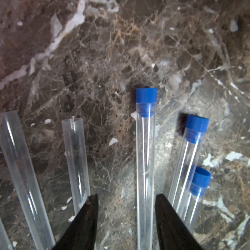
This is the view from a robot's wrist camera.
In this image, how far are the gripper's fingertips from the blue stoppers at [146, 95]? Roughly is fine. 3 in
